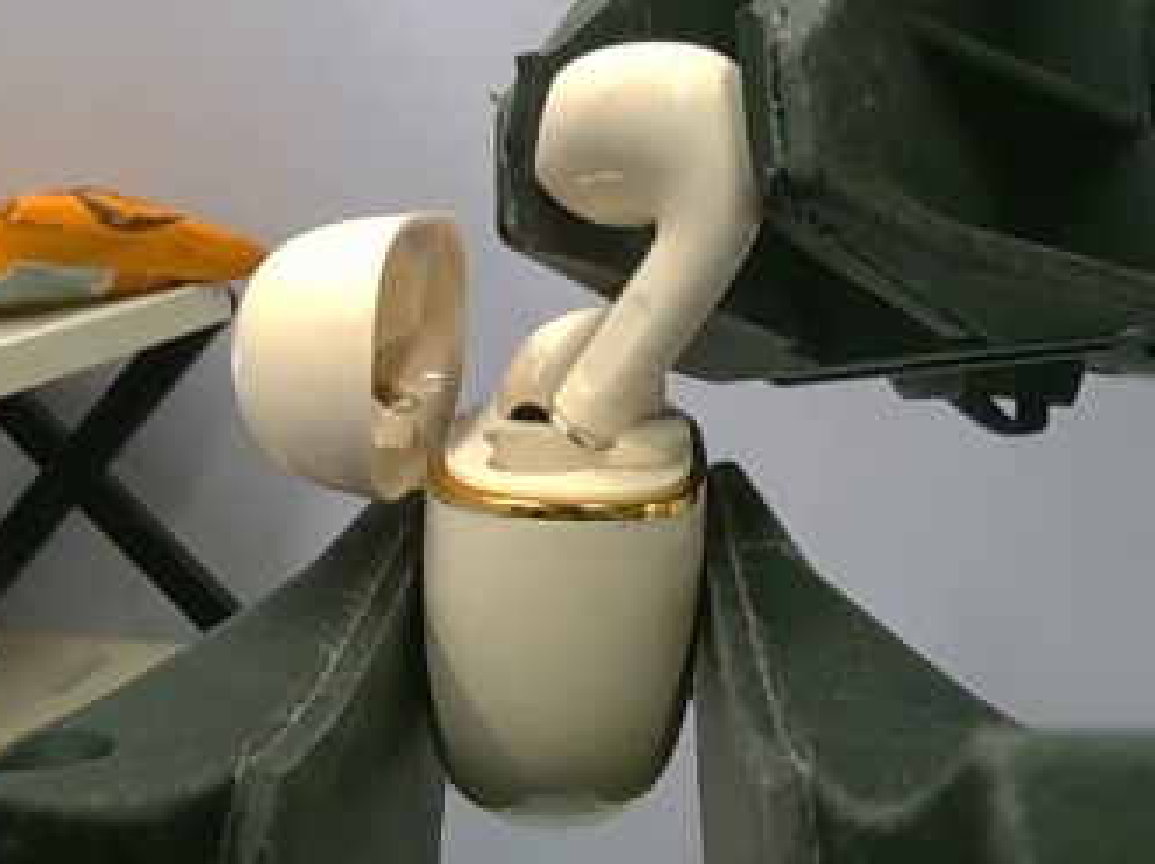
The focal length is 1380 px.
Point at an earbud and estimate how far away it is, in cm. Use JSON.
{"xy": [642, 134], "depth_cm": 10.0}
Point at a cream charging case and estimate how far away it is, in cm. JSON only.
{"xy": [558, 543], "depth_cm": 10.1}
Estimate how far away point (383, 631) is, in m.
0.094
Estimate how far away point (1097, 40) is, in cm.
16.4
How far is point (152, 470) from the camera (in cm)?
80.8
